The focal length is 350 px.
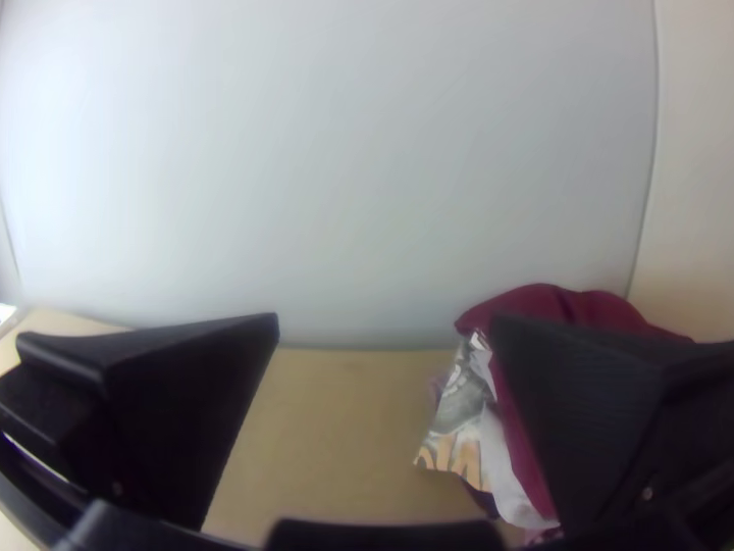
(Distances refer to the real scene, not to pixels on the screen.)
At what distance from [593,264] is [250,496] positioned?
73.2 cm

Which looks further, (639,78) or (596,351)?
(639,78)

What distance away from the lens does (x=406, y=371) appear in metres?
0.539

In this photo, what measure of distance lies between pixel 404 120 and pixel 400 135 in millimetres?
25

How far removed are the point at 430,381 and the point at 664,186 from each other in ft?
2.103

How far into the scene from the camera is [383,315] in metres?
0.690

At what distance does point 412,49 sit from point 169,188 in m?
0.516

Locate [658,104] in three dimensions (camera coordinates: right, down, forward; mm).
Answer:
(593, -328, 461)

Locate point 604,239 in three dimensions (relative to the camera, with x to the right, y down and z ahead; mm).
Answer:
(488, -62, 601)

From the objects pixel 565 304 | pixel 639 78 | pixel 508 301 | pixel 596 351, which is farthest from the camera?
pixel 639 78

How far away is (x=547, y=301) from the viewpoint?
1.108 feet

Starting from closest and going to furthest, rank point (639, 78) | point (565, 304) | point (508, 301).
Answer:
point (565, 304) < point (508, 301) < point (639, 78)

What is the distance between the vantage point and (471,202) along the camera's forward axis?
0.581 meters

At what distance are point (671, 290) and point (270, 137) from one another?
93.7 centimetres

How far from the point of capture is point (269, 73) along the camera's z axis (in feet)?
1.630

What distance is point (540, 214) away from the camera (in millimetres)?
585

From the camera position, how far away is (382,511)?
32.2cm

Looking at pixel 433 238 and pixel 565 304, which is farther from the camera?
pixel 433 238

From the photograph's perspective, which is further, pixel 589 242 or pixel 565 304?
pixel 589 242

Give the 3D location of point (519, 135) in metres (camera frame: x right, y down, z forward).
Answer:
(0.260, -0.235, 0.522)

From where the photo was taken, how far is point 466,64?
474 mm

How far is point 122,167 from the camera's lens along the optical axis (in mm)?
583

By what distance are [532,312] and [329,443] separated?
0.294 metres
